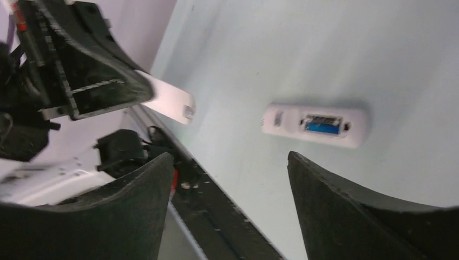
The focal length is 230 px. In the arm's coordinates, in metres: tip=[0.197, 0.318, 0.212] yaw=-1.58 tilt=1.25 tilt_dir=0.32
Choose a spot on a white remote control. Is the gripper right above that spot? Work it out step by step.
White remote control: at (333, 127)
Going straight down, the gripper lands at: (342, 170)
Offset right in the image: about 0.003 m
Offset up in the image: about 0.050 m
Image right, in the arm's axes = (cos(yaw), sin(yaw)) = (cos(-1.58), sin(-1.58)) = (-0.009, -1.000)
Image up, in the arm's axes = (-sin(yaw), cos(yaw)) = (1.000, -0.009)
Move = offset right * image right + offset up * image up = 0.003 * (-0.009, -1.000) + 0.050 * (1.000, -0.009) = (0.050, -0.003) m
Goal = tip + move = (0.197, 0.318) + (0.050, -0.003) = (0.247, 0.315) m
Distance to move = sqrt(0.050^2 + (-0.003)^2) = 0.050 m
Lined up (within 0.02 m)? 0.050 >= 0.02, so no
